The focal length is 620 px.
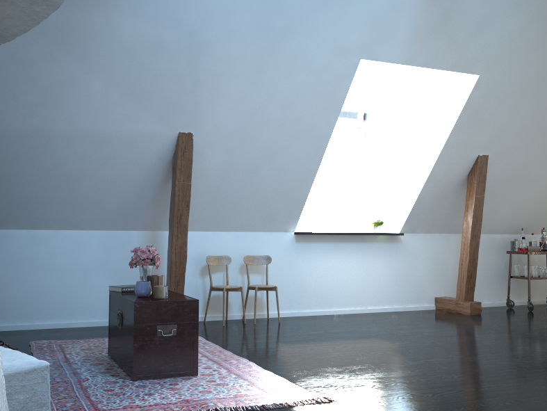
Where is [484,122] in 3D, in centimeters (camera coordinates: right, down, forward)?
(234, -93, 690)

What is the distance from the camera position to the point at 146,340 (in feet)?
12.7

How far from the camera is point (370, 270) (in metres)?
7.44

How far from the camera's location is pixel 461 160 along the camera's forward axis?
718 centimetres

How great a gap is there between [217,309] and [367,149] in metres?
7.72

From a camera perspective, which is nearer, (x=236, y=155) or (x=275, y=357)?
(x=275, y=357)

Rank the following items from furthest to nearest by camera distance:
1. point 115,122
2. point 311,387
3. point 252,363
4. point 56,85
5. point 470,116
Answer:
point 470,116 > point 115,122 > point 56,85 > point 252,363 > point 311,387

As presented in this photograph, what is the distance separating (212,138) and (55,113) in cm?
145

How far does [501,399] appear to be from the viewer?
11.5 feet

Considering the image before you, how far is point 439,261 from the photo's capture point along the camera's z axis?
7.88 meters

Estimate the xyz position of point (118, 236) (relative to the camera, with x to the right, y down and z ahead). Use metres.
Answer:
(-1.57, 0.32, 6.22)

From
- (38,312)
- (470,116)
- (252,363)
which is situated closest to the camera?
(252,363)

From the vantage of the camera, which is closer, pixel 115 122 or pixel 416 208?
pixel 115 122

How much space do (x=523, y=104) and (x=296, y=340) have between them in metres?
3.77

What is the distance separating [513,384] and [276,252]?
3.44m

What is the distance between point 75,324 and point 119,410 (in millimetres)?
3063

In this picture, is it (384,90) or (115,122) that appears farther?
(384,90)

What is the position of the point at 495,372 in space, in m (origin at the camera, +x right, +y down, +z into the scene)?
(1.50, 1.12, 4.21)

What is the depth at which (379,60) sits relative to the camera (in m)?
5.93

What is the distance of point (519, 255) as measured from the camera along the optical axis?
332 inches

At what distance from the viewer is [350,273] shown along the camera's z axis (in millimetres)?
7334

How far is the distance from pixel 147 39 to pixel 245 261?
8.64 ft

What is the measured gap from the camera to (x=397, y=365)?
4.39 meters
